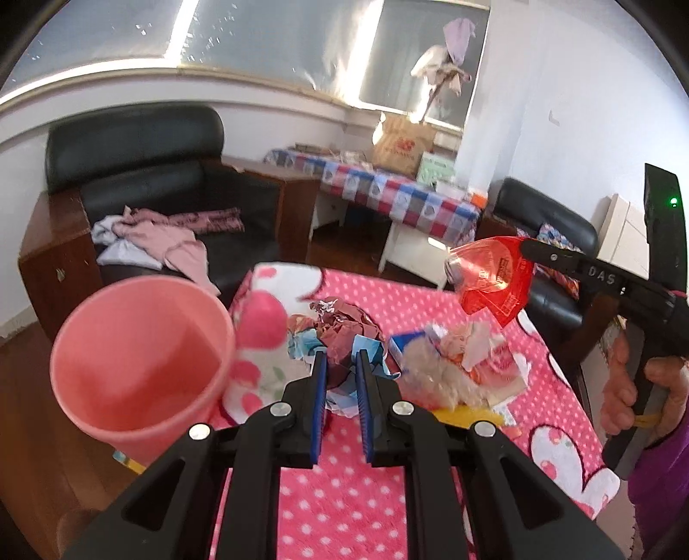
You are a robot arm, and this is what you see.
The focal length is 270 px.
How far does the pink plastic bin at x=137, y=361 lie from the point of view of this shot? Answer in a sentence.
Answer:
The distance from the camera to the pink plastic bin at x=137, y=361 is 29.7 cm.
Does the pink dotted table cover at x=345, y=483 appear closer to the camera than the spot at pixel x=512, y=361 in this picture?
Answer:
yes
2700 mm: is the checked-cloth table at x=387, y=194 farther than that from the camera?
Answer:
no
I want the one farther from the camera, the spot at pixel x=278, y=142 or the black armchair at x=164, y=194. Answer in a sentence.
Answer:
Of the spot at pixel x=278, y=142 and the black armchair at x=164, y=194, the one farther from the camera is the spot at pixel x=278, y=142.
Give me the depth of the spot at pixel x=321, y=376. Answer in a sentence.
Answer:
Along the camera's viewing axis, the spot at pixel x=321, y=376 is 10.3 cm out.
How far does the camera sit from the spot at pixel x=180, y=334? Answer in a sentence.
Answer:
The distance from the camera to the spot at pixel x=180, y=334 is 32.8 cm.
